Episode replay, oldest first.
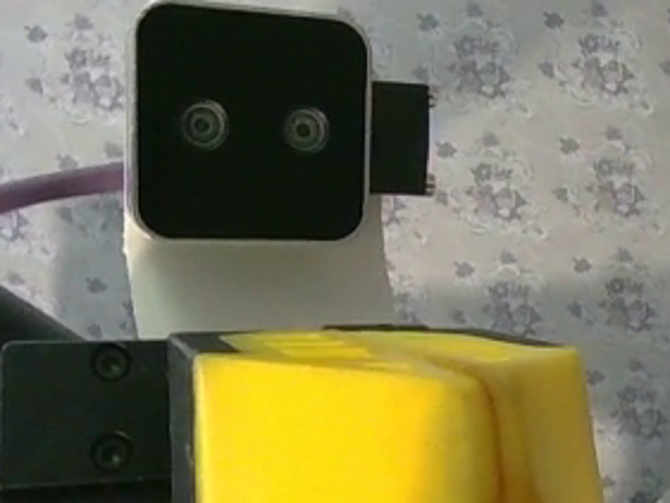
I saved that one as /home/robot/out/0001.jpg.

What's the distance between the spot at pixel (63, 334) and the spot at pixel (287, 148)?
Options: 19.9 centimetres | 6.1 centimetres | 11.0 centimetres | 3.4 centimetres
11.0 centimetres
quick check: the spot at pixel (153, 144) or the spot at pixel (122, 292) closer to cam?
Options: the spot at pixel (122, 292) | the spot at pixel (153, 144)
the spot at pixel (153, 144)
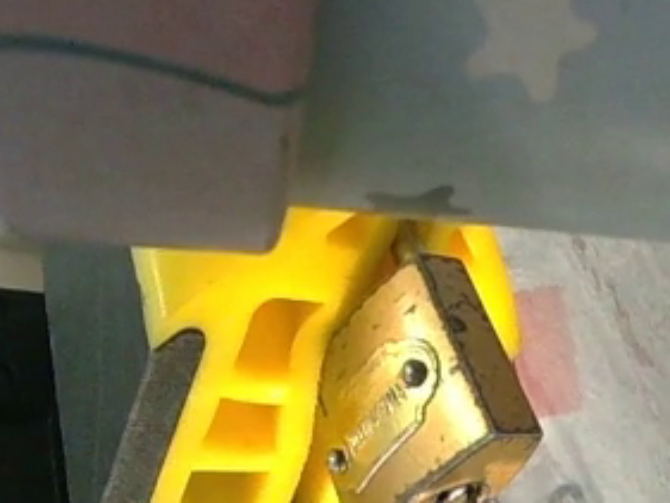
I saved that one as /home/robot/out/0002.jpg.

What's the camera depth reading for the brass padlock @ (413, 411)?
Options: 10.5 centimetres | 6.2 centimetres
10.5 centimetres
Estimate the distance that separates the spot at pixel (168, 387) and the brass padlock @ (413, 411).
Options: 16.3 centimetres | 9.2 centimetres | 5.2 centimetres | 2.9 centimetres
2.9 centimetres
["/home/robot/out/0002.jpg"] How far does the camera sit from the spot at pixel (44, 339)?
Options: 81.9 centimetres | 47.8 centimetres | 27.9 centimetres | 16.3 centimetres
16.3 centimetres
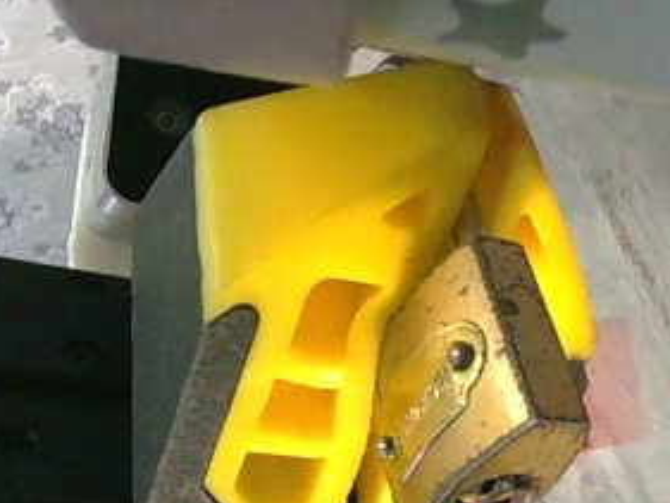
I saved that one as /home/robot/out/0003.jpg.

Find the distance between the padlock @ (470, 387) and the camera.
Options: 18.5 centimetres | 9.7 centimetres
9.7 centimetres
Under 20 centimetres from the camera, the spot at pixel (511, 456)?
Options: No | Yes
Yes
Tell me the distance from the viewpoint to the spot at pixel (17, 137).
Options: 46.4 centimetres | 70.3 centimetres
70.3 centimetres
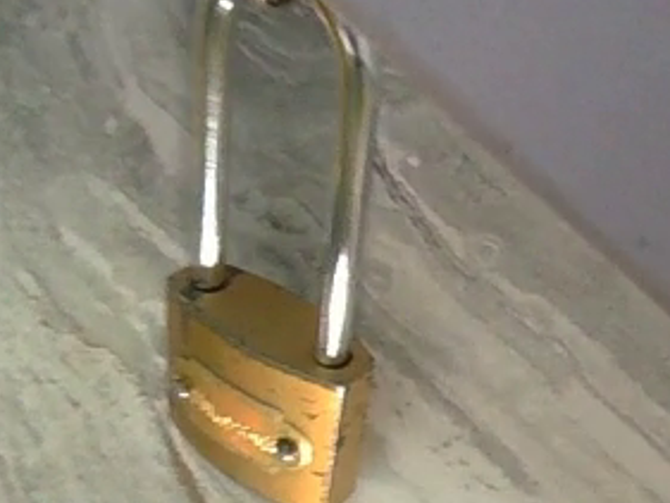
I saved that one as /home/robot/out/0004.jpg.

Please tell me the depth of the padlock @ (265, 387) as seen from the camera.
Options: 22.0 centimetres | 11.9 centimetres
11.9 centimetres
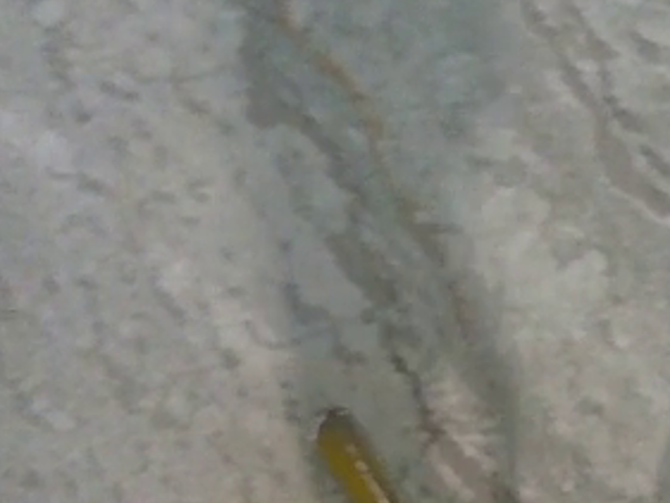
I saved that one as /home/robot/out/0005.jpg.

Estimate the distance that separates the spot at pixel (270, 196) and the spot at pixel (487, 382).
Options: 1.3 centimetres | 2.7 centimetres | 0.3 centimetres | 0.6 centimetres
2.7 centimetres
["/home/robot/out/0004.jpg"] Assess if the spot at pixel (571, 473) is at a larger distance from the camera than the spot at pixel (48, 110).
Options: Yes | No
No
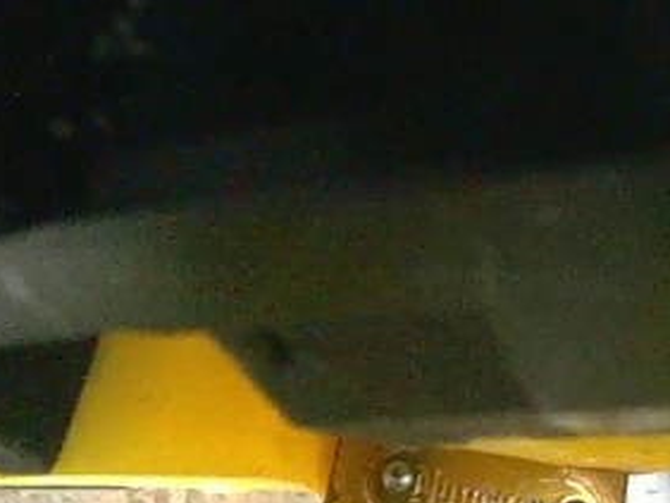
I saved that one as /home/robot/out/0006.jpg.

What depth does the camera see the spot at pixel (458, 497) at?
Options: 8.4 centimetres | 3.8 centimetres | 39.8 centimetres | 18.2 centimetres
8.4 centimetres
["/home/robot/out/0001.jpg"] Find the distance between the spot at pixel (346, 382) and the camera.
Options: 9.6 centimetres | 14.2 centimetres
9.6 centimetres
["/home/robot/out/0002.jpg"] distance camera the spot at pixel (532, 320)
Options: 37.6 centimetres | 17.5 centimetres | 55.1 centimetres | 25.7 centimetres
37.6 centimetres
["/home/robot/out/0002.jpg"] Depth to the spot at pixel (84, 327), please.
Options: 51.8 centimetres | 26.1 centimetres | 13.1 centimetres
13.1 centimetres
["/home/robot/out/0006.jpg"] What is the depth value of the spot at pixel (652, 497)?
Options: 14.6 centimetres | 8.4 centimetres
14.6 centimetres
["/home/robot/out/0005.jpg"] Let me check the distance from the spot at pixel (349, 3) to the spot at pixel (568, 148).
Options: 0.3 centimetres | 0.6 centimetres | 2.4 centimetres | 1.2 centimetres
2.4 centimetres
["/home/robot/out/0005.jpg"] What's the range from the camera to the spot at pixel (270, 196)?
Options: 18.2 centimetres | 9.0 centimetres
9.0 centimetres
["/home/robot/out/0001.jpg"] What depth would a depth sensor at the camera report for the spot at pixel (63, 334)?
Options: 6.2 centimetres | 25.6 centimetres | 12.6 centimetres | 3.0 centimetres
25.6 centimetres
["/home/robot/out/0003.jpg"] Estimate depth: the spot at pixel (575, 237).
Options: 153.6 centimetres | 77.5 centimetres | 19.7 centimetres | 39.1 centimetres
39.1 centimetres
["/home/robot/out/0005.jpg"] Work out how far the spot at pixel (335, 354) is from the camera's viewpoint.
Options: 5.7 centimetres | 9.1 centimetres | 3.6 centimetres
9.1 centimetres
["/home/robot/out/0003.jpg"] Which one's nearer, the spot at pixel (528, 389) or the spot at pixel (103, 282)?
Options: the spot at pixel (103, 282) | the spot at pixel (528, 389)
the spot at pixel (528, 389)
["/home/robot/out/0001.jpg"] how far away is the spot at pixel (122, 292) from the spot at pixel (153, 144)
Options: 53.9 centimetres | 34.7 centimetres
53.9 centimetres
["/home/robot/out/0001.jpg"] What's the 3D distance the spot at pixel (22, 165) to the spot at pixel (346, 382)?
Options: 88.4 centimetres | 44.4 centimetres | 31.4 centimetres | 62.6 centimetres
62.6 centimetres
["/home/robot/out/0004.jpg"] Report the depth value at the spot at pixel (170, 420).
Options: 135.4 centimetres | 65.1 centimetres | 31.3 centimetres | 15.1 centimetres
15.1 centimetres
